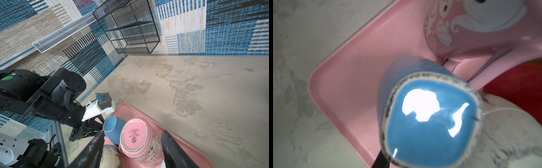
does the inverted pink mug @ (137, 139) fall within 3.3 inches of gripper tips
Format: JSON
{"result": false}
